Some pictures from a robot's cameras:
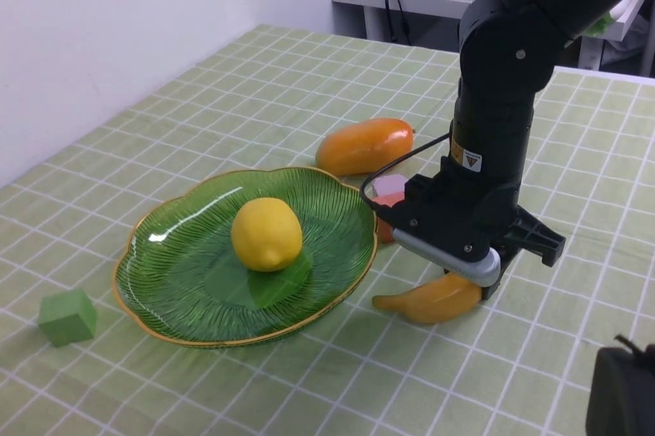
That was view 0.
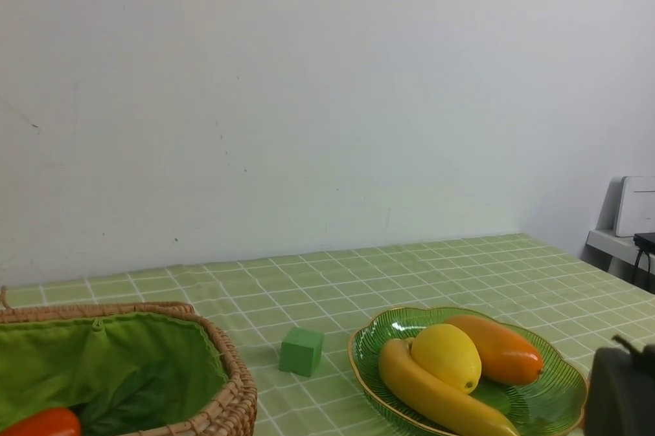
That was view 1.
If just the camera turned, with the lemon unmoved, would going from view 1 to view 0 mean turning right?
Yes
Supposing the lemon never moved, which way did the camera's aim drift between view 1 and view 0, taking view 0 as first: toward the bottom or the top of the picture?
The top
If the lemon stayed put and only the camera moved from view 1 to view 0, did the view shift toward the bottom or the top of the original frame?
The bottom
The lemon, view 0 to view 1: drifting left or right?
Right
